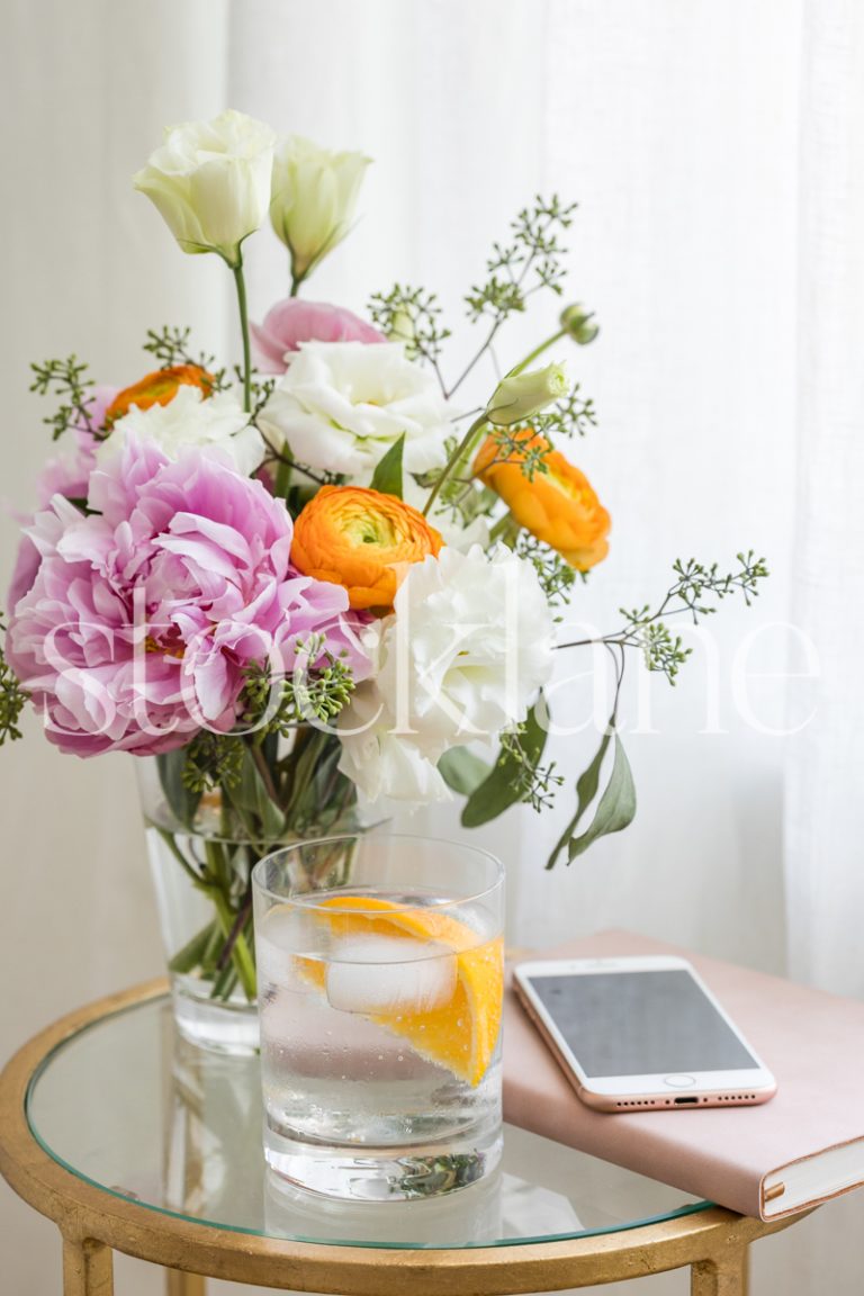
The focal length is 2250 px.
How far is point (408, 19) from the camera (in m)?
1.066
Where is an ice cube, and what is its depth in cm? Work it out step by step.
Pixel: (390, 974)
Edges: (326, 974), (455, 974)
Span in pixels = 455 - 326 = 129 px
Physical span ≈ 4.1 cm
Distance from the camera = focal length × physical span / span in pixels = 2250 × 4.1 / 129 = 71.5 cm
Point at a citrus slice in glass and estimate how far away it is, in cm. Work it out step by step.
Pixel: (473, 983)
Edges: (343, 896), (494, 1049)
Span in pixels = √((494 - 343)² + (1049 - 896)²) = 215 px
Physical span ≈ 6.9 cm
Distance from the camera = focal length × physical span / span in pixels = 2250 × 6.9 / 215 = 72.2 cm
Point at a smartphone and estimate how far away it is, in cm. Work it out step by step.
Pixel: (640, 1036)
Edges: (513, 979), (775, 1090)
Span in pixels = √((775 - 513)² + (1090 - 979)²) = 285 px
Physical span ≈ 10.1 cm
Distance from the camera = focal length × physical span / span in pixels = 2250 × 10.1 / 285 = 79.7 cm
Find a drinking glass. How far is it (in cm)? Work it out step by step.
Pixel: (379, 1015)
Edges: (372, 834), (385, 1199)
Span in pixels = √((385 - 372)² + (1199 - 834)²) = 365 px
Physical span ≈ 11.9 cm
Distance from the camera = focal length × physical span / span in pixels = 2250 × 11.9 / 365 = 73.4 cm
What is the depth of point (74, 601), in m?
0.731
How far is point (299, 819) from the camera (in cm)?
83.5
